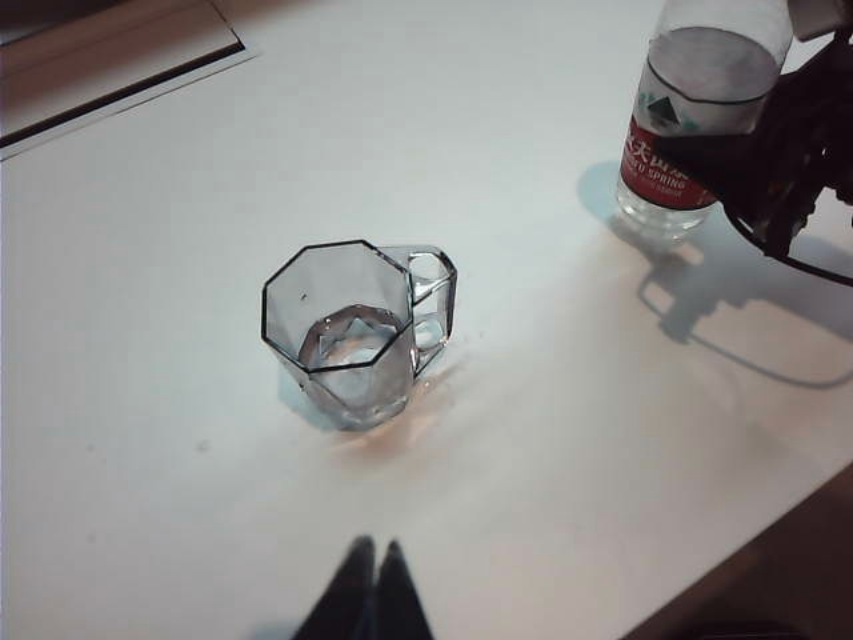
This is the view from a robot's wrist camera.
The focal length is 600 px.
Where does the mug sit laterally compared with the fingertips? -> That's 4.5cm left.
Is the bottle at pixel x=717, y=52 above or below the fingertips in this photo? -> The bottle at pixel x=717, y=52 appears above the fingertips in the photo.
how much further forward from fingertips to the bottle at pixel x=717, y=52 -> Something like 27.8cm.
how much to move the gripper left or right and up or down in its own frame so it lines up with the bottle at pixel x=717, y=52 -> Move the gripper 15.0cm right and 4.9cm up.
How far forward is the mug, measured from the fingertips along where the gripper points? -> Around 27.4cm forward.
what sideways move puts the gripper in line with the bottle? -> 15.0cm right, roughly.
